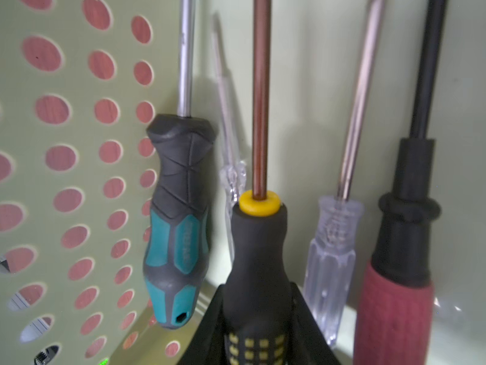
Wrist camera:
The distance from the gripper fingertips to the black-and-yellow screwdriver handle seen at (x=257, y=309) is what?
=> 1.2 inches
